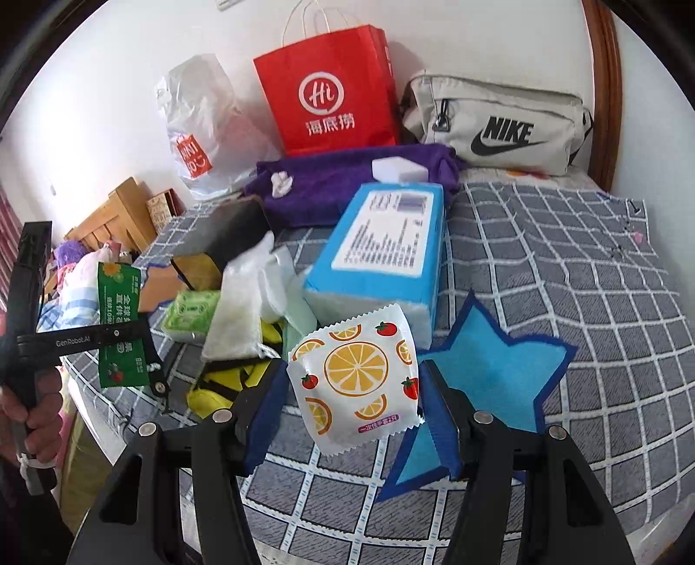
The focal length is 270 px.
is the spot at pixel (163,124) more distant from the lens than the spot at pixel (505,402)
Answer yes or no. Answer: yes
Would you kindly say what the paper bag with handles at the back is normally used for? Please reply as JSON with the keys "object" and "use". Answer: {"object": "paper bag with handles", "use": "carrying shopping or takeaway items"}
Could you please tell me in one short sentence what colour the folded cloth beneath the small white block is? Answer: The folded cloth is purple.
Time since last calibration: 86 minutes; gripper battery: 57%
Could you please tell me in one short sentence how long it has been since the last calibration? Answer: It has been 86 minutes since the last calibration.
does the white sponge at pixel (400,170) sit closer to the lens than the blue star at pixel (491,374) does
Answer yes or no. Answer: no
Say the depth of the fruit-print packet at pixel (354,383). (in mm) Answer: 110 mm
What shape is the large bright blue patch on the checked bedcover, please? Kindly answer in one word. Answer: Star
